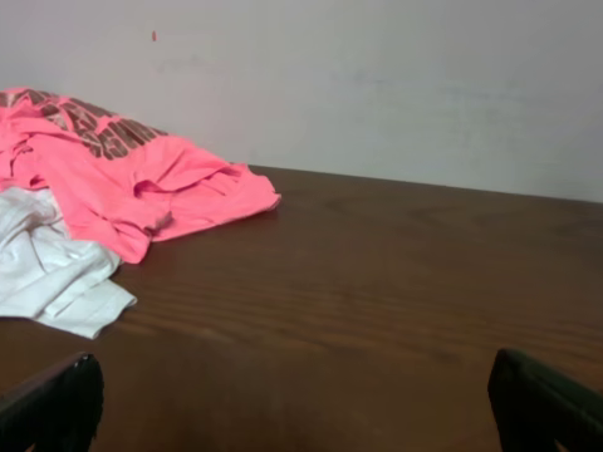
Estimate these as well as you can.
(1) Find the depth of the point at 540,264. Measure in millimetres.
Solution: 475 mm.
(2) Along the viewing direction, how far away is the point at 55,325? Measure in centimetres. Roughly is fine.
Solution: 30 cm.
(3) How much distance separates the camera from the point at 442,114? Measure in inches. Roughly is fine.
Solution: 23 in.
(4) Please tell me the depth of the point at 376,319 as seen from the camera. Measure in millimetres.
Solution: 362 mm.
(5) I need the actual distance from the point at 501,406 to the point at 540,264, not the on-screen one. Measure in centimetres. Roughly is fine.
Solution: 45 cm.
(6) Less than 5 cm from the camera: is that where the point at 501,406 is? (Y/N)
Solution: N.
